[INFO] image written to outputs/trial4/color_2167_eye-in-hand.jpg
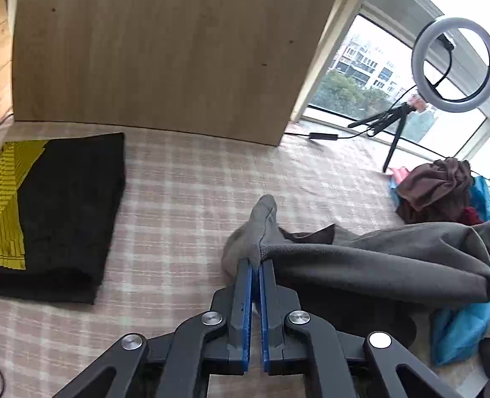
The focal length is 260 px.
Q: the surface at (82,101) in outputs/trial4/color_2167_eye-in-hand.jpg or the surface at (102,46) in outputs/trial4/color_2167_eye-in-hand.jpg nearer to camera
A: The surface at (102,46) in outputs/trial4/color_2167_eye-in-hand.jpg.
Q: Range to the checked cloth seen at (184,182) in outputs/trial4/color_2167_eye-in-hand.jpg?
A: About 38 centimeters.
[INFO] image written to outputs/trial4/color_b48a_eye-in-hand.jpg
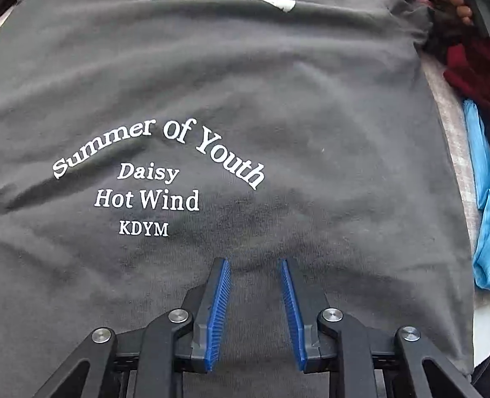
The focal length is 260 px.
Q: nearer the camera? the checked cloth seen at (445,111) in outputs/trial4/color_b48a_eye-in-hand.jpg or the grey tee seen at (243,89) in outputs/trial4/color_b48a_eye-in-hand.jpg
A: The grey tee.
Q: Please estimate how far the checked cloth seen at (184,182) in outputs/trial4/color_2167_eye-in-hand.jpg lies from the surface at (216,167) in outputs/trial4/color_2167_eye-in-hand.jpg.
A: About 7 centimeters.
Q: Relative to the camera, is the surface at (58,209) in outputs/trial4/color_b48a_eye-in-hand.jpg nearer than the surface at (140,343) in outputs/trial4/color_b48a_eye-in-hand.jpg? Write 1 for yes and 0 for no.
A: 0
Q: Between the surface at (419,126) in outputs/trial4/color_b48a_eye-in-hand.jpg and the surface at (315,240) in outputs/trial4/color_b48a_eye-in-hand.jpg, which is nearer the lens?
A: The surface at (315,240) in outputs/trial4/color_b48a_eye-in-hand.jpg.
